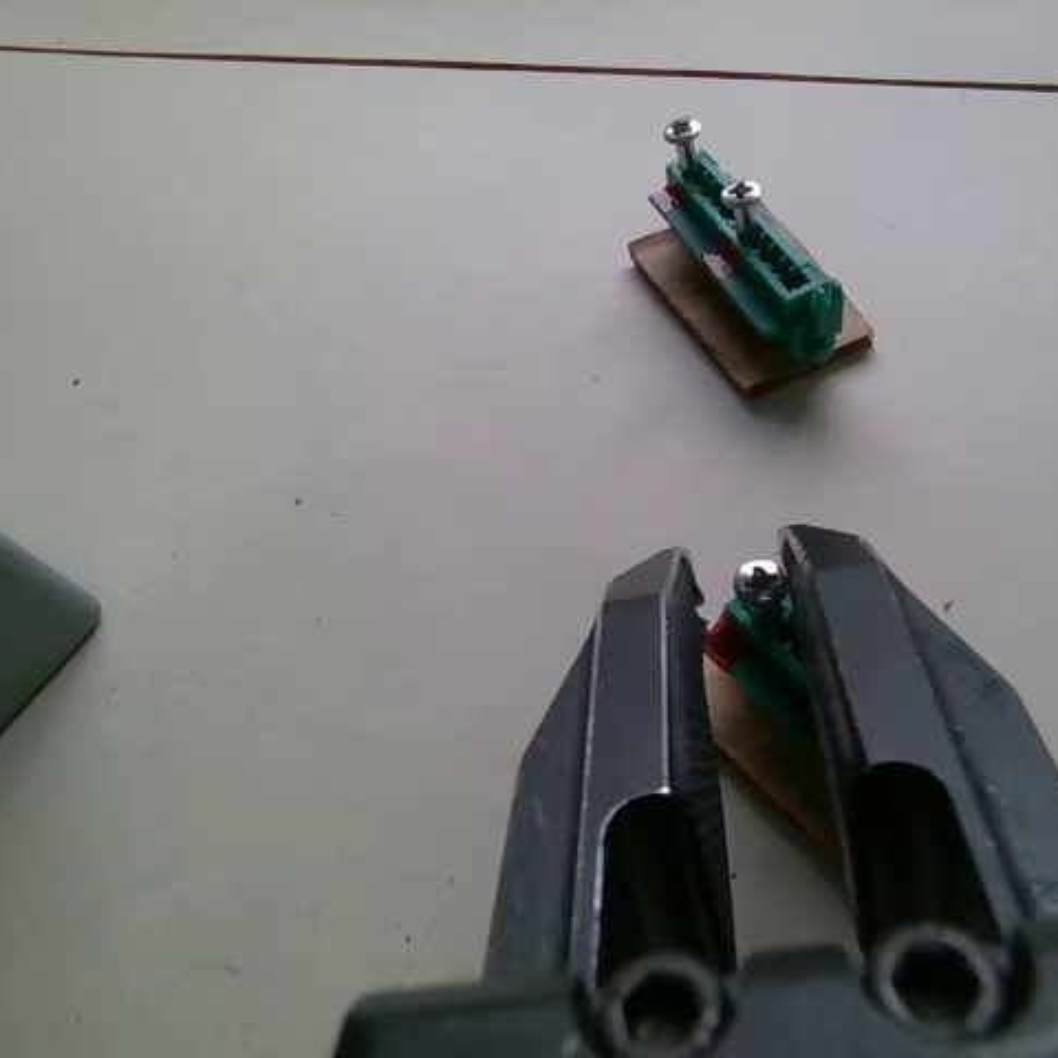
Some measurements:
Prompt: How far away from the viewer does the small screw at (x=684, y=131) sit? Tell me briefly.
Response: 144 mm.

Prompt: From this vantage point, how far off is the green plastic terminal block at (x=772, y=281)? Tell me briefly.
Response: 131 mm from the camera.

Prompt: gripper aperture needed for the green plastic terminal block at (x=772, y=281)? Tell me briefly.
Response: Probably around 13 mm.

